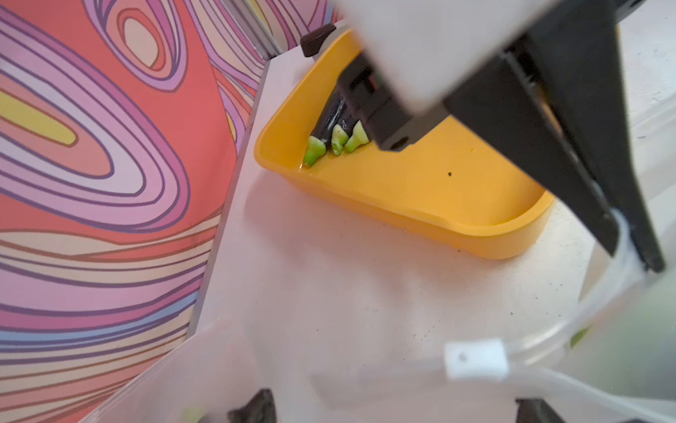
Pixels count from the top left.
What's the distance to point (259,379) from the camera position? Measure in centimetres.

Roughly 33.5 centimetres from the viewpoint.

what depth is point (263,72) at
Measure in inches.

Somewhere near 29.0 inches.

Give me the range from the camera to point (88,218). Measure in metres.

0.404 metres from the camera.

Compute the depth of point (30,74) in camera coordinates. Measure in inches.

Depth: 15.7 inches.

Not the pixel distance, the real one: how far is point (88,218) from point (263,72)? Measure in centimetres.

Close to 44.8 centimetres.

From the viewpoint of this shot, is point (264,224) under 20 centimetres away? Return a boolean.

False

